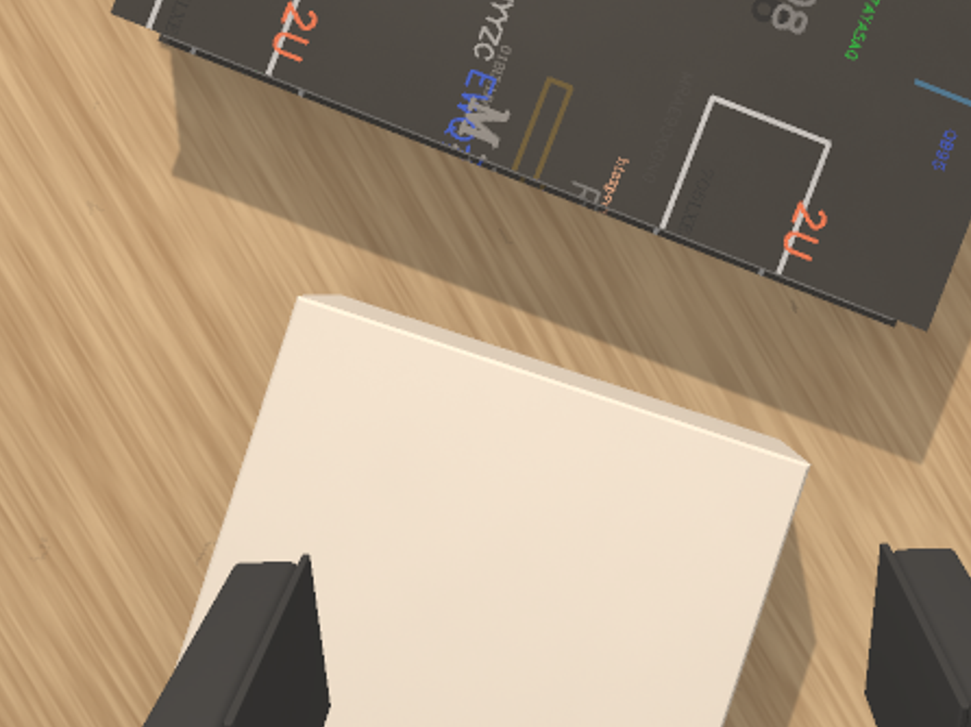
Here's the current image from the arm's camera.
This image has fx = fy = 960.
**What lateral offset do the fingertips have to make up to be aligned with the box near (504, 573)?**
2.0 cm to the left

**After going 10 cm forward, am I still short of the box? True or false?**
false

